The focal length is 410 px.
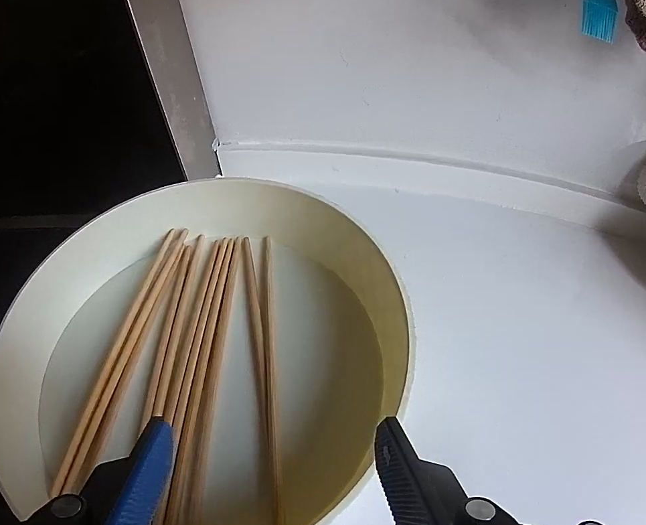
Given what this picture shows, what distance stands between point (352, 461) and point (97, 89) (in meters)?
0.352

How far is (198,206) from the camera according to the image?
32.7cm

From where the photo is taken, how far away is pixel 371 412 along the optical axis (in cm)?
24.3

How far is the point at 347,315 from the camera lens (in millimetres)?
291

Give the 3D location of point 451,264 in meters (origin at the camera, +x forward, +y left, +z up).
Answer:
(0.354, -0.114, 0.001)

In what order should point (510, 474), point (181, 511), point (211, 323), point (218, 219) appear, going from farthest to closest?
1. point (218, 219)
2. point (211, 323)
3. point (510, 474)
4. point (181, 511)

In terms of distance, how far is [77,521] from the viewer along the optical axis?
0.187 feet

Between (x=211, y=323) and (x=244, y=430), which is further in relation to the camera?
(x=211, y=323)

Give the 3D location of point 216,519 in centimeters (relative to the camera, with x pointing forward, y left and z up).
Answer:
(19.7, 5.9, -14.6)

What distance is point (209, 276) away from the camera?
1.035 ft

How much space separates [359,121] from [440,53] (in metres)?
0.107

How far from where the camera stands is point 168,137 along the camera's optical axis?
333 mm

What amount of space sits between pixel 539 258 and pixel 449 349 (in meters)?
0.147

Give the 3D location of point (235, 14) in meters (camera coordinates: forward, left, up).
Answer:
(0.319, 0.069, 0.228)

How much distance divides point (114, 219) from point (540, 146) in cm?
39.6

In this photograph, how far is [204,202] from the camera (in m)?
0.325

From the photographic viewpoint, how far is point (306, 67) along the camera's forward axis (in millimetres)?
354

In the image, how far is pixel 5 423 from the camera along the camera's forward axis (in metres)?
0.197

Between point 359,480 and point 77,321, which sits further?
point 77,321

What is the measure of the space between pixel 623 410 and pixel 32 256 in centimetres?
61.8

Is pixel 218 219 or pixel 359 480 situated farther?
pixel 218 219

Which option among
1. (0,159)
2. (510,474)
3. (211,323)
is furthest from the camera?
(0,159)

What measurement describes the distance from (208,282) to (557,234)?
1.133ft
